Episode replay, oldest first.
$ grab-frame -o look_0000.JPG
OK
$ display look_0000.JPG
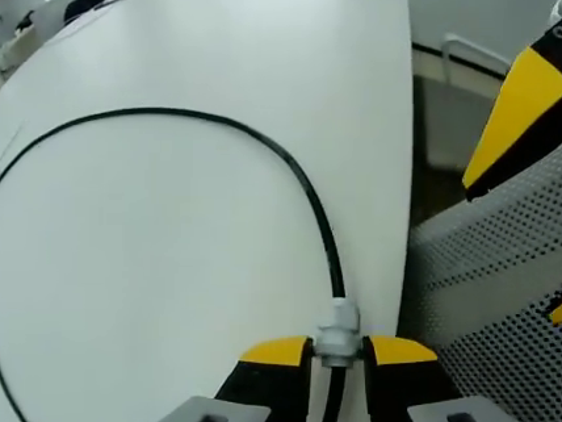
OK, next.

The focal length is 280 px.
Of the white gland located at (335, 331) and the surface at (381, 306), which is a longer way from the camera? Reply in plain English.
The surface at (381, 306) is the more distant one.

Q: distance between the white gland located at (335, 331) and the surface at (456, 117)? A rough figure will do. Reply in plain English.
About 86cm apart.

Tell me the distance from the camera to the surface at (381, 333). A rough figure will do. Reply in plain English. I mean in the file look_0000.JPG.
I'd say 14cm.

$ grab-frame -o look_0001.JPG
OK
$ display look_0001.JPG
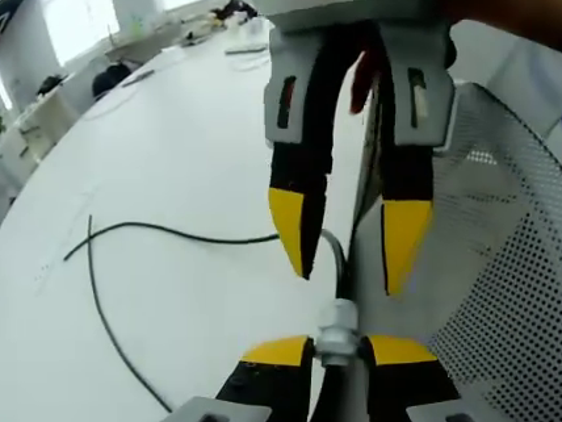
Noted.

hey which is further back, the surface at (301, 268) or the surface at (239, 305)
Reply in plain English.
That would be the surface at (239, 305).

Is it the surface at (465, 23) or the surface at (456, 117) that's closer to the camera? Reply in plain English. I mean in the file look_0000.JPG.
The surface at (456, 117) is nearer.

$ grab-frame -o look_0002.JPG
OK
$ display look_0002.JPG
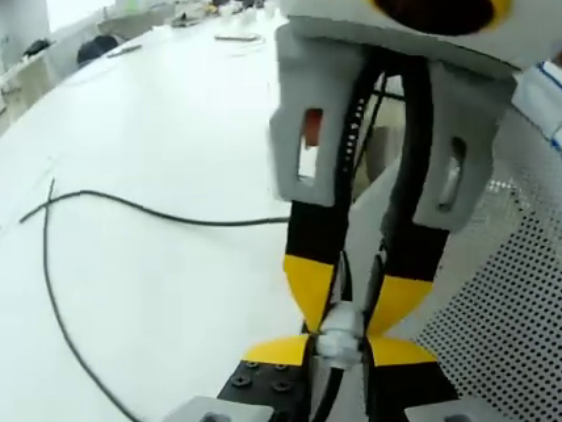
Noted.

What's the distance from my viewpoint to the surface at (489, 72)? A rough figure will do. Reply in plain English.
Roughly 6cm.

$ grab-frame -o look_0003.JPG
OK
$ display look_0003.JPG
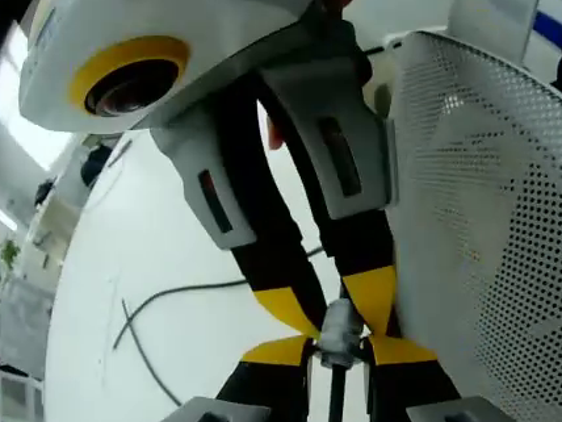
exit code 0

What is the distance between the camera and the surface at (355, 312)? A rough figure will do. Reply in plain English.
The depth is 11cm.

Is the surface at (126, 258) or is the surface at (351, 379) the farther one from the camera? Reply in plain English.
Farther: the surface at (126, 258)

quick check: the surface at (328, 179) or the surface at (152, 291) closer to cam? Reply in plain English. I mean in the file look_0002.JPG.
The surface at (328, 179) is closest.

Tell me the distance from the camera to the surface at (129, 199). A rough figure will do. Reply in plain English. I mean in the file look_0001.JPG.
49cm or so.

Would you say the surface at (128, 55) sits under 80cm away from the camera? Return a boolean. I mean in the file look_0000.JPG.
True

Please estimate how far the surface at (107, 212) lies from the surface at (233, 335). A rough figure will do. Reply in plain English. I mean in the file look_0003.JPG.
It comes to 74cm.

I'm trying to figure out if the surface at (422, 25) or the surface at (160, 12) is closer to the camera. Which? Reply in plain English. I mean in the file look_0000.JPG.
The surface at (160, 12) is in front.

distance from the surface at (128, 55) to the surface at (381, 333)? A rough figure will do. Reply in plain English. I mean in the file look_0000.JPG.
48cm or so.

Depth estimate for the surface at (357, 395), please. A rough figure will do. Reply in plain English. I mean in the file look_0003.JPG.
The surface at (357, 395) sits about 22cm away.

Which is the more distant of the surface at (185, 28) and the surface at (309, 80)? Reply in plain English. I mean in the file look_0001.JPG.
Probably the surface at (185, 28).

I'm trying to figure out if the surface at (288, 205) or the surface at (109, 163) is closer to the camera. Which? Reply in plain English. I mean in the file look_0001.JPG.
The surface at (288, 205), by the look of it.

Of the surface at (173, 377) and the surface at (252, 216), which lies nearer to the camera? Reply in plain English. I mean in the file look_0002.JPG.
The closer one is the surface at (173, 377).

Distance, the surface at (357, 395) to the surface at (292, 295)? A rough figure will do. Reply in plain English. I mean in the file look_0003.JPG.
Close to 20cm.

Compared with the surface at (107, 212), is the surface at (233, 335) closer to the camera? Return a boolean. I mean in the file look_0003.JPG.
True

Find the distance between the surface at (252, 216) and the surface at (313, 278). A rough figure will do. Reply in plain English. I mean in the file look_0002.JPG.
I get 25cm.

